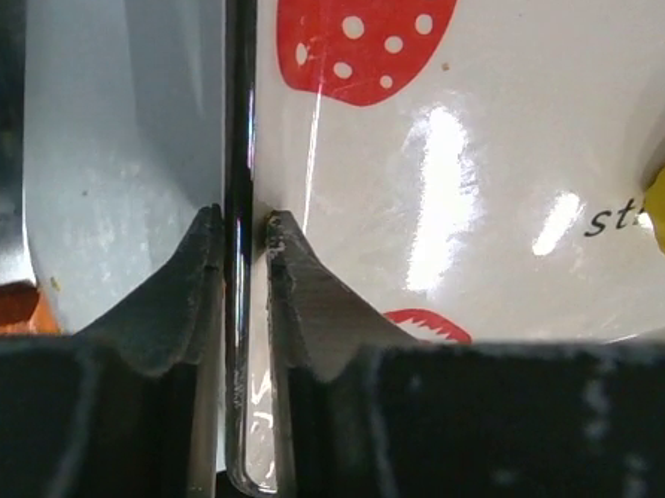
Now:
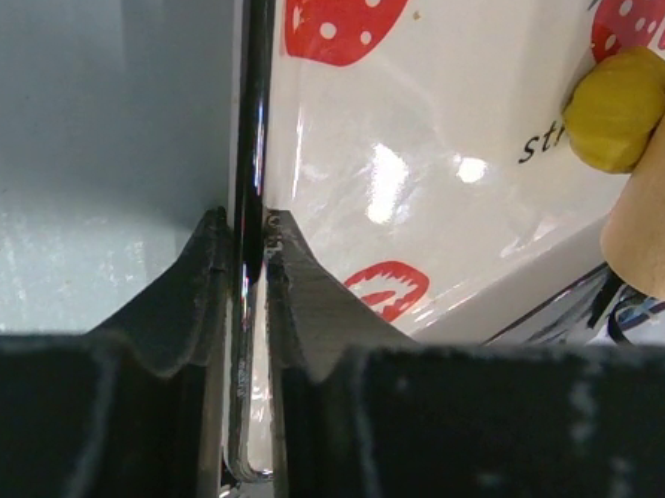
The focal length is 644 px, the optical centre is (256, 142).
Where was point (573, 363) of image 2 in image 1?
on the gripper
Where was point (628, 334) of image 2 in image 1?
out of view
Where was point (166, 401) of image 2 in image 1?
on the gripper
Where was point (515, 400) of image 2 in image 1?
on the gripper
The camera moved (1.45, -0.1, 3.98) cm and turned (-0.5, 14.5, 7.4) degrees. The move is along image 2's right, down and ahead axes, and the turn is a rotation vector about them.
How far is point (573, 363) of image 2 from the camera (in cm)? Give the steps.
Same point in image 1: it moves with the camera, so can't triangulate
Estimated depth ≈ 3.4 cm
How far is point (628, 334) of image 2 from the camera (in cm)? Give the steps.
Same point in image 1: out of view, so can't triangulate
Estimated depth ≈ 45.4 cm
